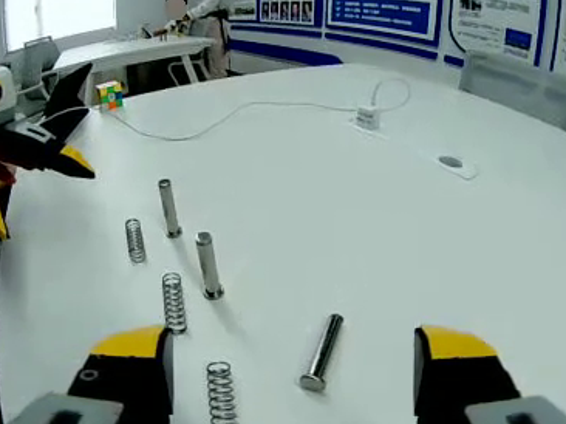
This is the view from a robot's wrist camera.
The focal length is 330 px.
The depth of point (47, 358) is 0.179 metres.
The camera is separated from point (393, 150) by 0.475 metres.
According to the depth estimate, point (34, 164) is 0.270 metres from the camera.
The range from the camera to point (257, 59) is 3.696 metres.
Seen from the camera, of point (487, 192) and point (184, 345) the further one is point (487, 192).
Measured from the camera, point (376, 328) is 0.222 metres away.
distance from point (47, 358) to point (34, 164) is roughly 0.201 metres
